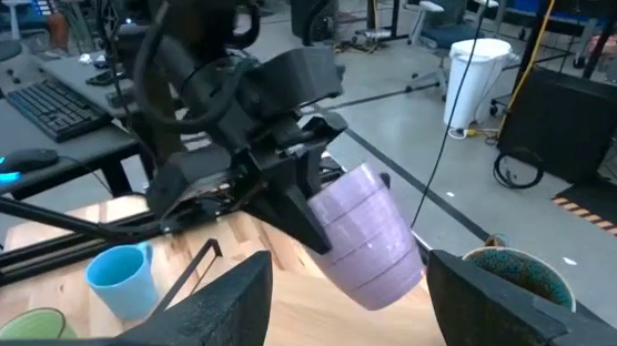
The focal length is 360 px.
Q: Does the ribbed lilac mug at (371, 265) miss out on being the more distant of it and the teal mug at (109, 265) from the lens?
A: Yes.
Q: If this image were projected onto a thin screen and watched from behind the screen, would the ribbed lilac mug at (371, 265) appear to the left or right of the teal mug at (109, 265)?
A: Left.
